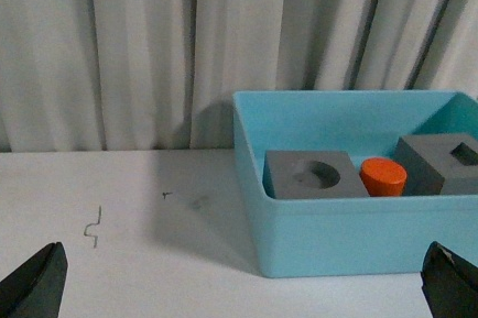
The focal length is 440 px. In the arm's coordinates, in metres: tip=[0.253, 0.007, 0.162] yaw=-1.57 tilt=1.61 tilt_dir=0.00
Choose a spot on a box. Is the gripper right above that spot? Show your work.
Box: at (372, 237)
Where the gripper would land: below the picture
Offset right in the picture ≈ 0.161 m
Offset up in the picture ≈ 0.239 m
Picture right, in the arm's axes = (cos(yaw), sin(yaw)) = (cos(-1.57), sin(-1.57)) = (0.001, -1.000)
Picture up, in the arm's axes = (-sin(yaw), cos(yaw)) = (1.000, 0.001)
Move = offset right × picture right + offset up × picture up = 0.161 × (0.001, -1.000) + 0.239 × (1.000, 0.001) = (0.239, -0.161) m
New position = tip + move = (0.253, 0.007) + (0.239, -0.161) = (0.492, -0.154) m
Distance to move = √(0.239² + (-0.161)²) = 0.288 m
Lined up (within 0.02 m)? 0.288 ≥ 0.02, so no
